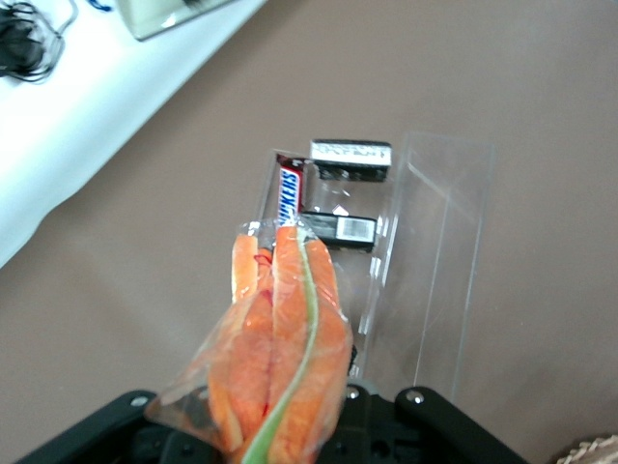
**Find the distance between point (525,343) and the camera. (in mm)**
430 millimeters

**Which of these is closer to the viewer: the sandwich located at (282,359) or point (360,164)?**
the sandwich located at (282,359)

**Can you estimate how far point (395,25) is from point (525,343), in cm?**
44.2 centimeters

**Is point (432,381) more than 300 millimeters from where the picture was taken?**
yes

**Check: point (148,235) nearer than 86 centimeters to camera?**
yes

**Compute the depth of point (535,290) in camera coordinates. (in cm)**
43.6 centimeters

